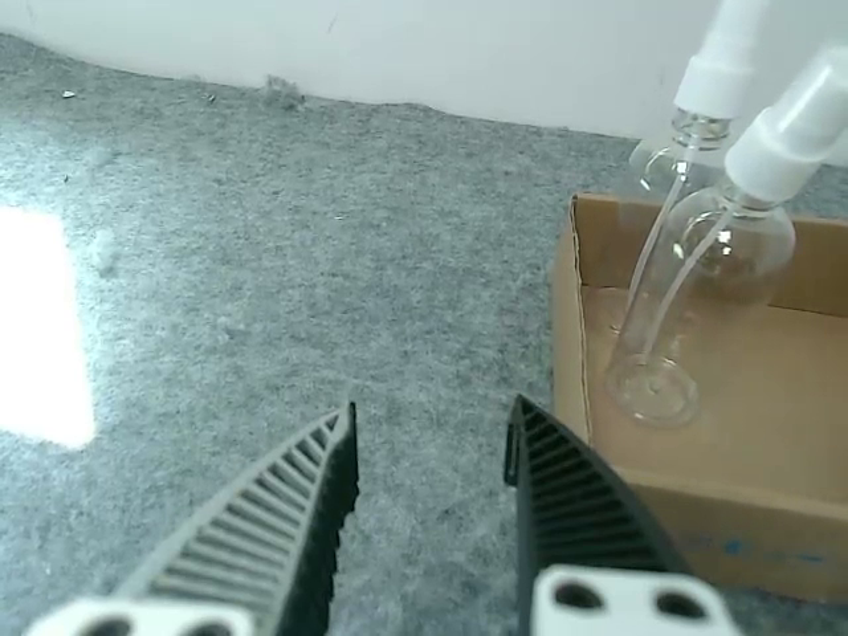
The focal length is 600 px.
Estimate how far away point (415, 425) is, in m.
0.247
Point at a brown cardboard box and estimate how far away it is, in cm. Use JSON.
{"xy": [766, 537], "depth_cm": 17.5}
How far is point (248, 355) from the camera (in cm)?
27.2
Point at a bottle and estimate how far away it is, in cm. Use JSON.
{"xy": [720, 257], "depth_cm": 19.6}
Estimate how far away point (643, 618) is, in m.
0.069
